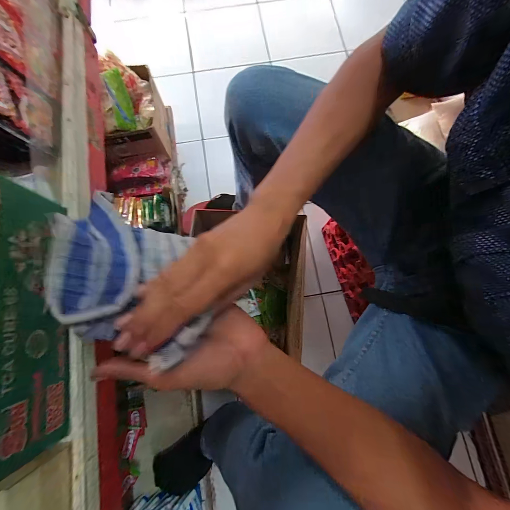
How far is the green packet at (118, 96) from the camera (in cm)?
65.6
